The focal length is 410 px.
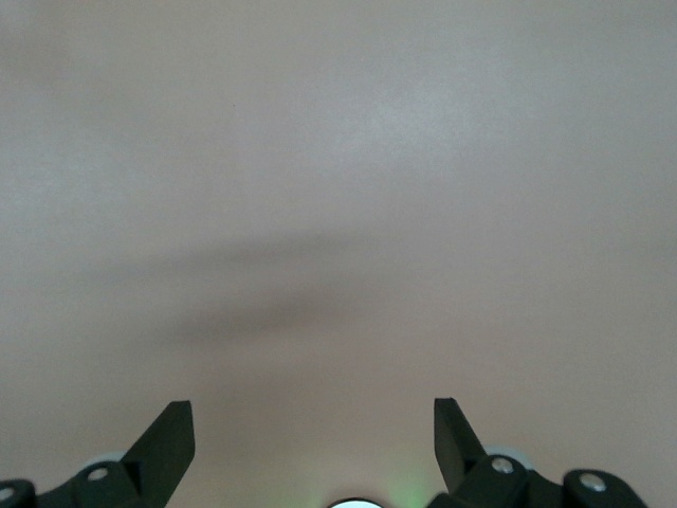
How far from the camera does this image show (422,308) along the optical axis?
2.113 ft

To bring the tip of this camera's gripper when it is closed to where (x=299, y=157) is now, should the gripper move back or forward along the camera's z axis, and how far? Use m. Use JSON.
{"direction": "forward", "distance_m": 0.437}

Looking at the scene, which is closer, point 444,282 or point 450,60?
point 450,60

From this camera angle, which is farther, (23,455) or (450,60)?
(23,455)

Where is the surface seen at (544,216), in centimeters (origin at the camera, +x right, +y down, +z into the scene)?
(30.2, -5.8, 60.7)

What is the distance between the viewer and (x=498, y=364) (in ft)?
2.16

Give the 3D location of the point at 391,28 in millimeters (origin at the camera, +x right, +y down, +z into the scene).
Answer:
(70, -312, 557)

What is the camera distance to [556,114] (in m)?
0.58

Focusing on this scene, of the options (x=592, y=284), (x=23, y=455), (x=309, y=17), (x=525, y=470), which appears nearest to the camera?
(x=525, y=470)

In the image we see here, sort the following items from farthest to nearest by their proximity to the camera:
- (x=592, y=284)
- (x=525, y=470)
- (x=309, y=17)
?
(x=592, y=284) > (x=309, y=17) > (x=525, y=470)

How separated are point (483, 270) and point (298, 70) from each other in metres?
0.40

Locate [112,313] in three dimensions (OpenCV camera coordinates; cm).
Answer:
(-36.7, 9.3, 65.2)

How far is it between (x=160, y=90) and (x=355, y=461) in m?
0.66

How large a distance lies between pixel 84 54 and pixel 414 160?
1.609ft

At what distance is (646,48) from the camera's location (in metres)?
0.56

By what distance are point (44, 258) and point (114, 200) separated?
152 millimetres

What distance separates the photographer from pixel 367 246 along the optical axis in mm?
626

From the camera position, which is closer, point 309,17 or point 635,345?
point 309,17

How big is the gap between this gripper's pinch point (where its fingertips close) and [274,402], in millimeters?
555

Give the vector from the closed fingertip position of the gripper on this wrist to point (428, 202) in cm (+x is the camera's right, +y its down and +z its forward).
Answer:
(14.1, -13.9, 44.5)

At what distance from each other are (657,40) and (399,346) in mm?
562

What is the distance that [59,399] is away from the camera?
0.68 m

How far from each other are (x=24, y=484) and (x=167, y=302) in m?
0.58

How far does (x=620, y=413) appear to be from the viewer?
26.31 inches

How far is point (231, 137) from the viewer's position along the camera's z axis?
59.3cm

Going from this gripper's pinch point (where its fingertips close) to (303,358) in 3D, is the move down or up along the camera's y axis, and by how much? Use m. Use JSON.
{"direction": "down", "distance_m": 0.107}

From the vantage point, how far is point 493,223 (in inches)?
24.06
